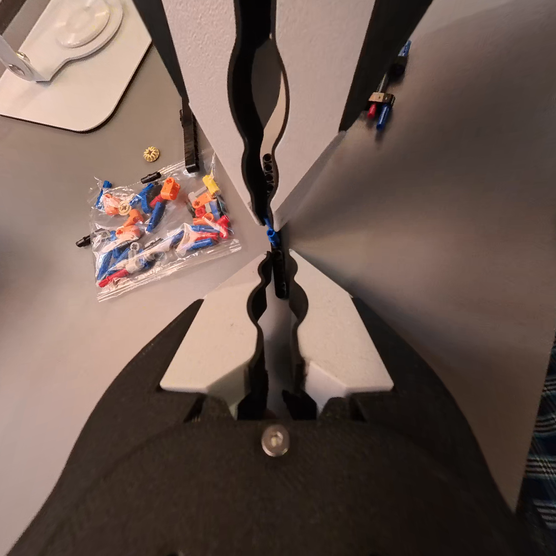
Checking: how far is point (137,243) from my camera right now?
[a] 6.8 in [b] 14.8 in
[a] 6.8 in

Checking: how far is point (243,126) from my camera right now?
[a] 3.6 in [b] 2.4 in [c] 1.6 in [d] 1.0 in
[a] 3.6 in

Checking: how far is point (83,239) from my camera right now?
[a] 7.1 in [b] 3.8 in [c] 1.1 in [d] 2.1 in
[a] 7.1 in

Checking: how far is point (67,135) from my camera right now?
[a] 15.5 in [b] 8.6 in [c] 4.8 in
[b] 8.6 in

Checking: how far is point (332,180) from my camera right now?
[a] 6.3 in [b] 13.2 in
[a] 6.3 in

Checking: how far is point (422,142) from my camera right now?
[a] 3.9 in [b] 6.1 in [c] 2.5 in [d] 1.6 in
[b] 6.1 in

